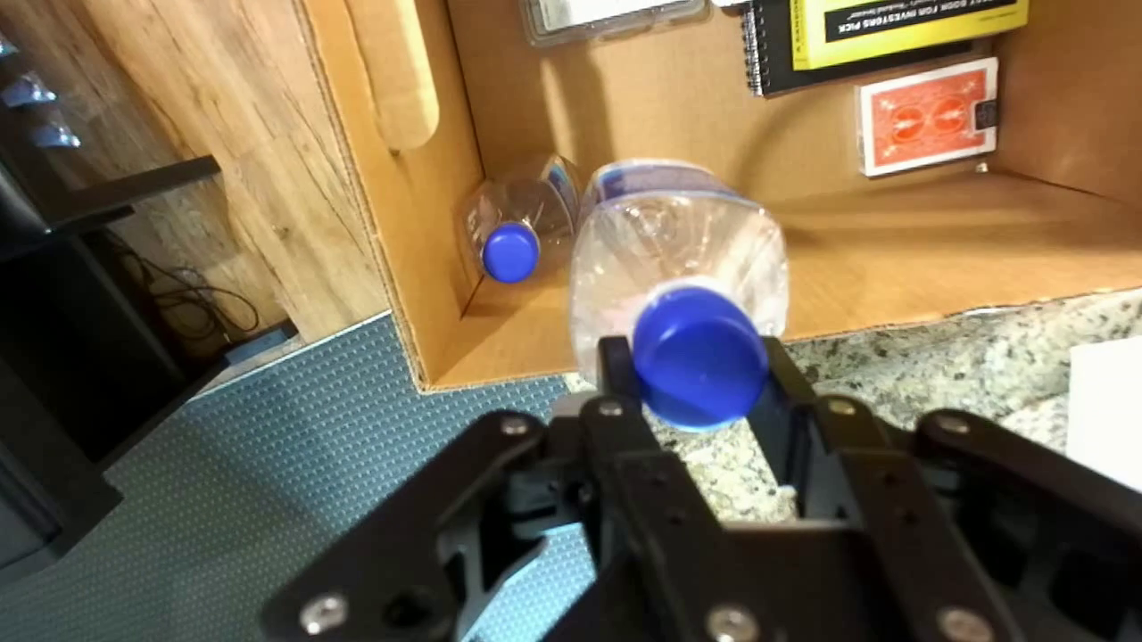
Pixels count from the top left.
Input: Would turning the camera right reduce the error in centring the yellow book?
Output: Yes
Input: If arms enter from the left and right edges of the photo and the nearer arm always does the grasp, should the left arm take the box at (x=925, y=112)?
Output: No
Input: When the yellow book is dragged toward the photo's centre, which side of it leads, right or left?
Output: Left
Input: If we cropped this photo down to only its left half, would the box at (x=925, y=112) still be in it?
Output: No
